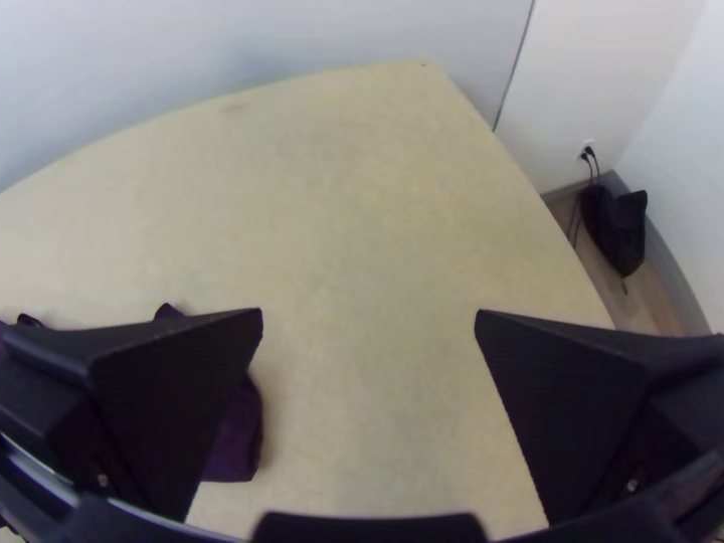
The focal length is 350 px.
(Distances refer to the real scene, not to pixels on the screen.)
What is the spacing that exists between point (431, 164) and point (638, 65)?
3.341ft

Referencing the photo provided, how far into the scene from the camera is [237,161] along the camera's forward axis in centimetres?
36.4

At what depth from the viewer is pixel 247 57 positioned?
43.5cm

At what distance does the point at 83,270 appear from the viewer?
11.83 inches

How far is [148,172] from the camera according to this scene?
361 mm

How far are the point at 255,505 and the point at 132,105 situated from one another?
0.559 m

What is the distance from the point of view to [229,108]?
0.408 m

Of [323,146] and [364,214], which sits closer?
[364,214]

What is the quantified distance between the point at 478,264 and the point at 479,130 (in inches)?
7.50

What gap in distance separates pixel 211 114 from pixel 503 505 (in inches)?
21.57

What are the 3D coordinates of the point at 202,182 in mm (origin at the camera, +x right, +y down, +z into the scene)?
(-181, -96, 351)

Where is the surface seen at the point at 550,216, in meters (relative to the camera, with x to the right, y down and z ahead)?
(0.205, -0.055, 0.332)

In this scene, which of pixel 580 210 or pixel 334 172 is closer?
pixel 334 172

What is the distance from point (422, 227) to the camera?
325 mm

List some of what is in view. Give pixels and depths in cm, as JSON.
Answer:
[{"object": "cloth", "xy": [234, 432], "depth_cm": 22.8}, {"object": "black bag", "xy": [615, 226], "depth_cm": 115.3}]

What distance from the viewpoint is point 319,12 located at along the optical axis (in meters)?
0.407

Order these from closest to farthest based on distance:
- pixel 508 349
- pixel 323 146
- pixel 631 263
1. pixel 508 349
2. pixel 323 146
3. pixel 631 263

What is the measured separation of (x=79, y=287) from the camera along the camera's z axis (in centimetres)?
29.2
